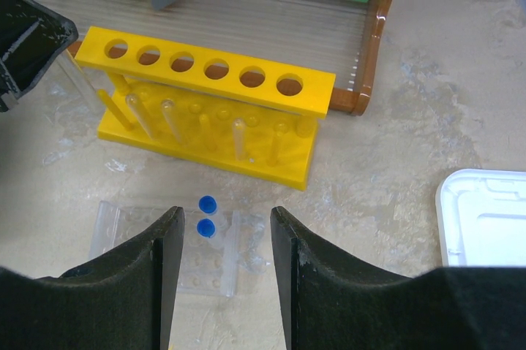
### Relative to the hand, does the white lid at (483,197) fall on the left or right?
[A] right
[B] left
A

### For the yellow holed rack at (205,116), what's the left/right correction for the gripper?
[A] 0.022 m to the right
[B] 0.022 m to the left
B

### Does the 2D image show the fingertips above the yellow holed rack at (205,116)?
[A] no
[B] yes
A

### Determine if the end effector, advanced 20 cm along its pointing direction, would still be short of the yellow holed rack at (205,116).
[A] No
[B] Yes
A

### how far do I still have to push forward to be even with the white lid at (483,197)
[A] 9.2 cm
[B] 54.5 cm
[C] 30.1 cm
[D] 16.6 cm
A

